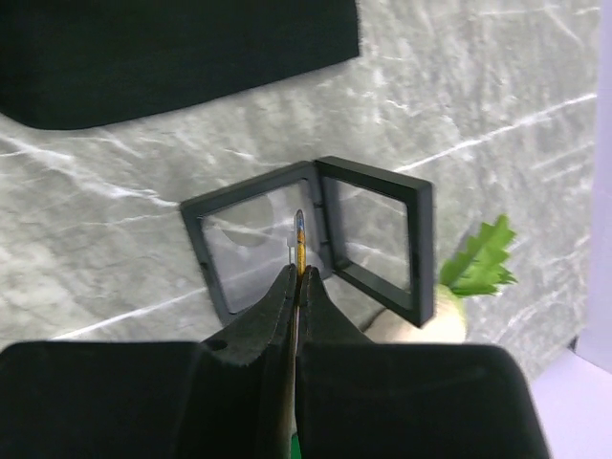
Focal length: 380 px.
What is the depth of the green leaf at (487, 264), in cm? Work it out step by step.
Actual size: about 5.5 cm
Endpoints: (458, 295), (515, 236)
Size in the image = sqrt((515 - 458)^2 + (295 - 236)^2) = 82 px
Depth = focal length * actual size / size in the image = 380 * 5.5 / 82 = 25.5 cm
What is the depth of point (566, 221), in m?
0.364
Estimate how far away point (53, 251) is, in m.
0.149
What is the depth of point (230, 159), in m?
0.174
